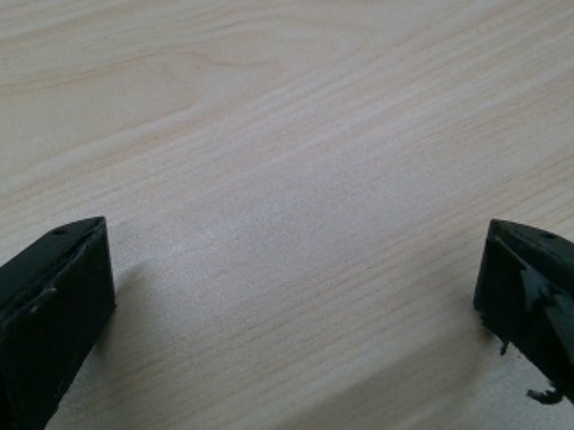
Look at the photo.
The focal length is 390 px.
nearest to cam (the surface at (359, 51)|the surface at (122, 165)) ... surface at (122, 165)
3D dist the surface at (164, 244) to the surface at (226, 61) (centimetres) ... 7.1
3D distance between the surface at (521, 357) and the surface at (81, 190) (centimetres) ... 12.5
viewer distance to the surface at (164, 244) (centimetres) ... 10.5
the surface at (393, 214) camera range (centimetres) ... 11.3
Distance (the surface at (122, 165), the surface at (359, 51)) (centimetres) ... 9.2
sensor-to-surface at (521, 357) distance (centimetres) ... 9.8
